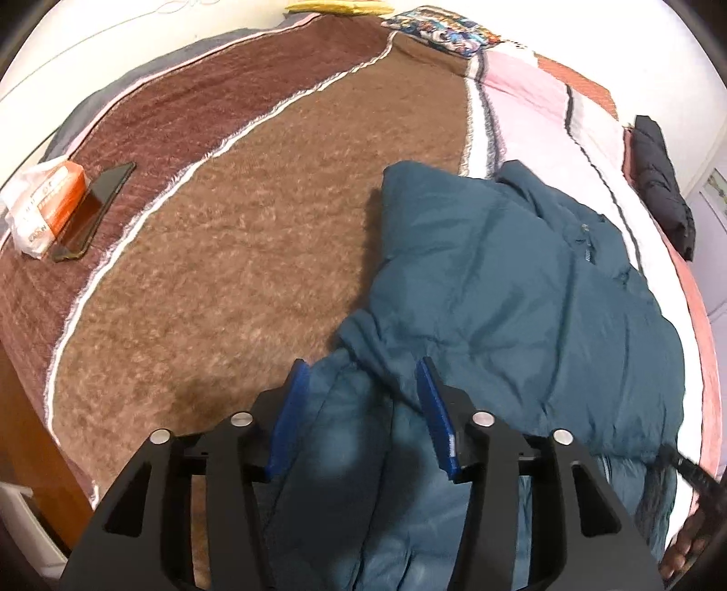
**Question:** Give the pixel coordinates of any jacket. Don't guess: give absent if it isn't shown.
**Answer:** (522, 291)

**Question:** Let me know the depth of the spot at pixel (315, 303).
**Answer:** Estimated at 0.200 metres.

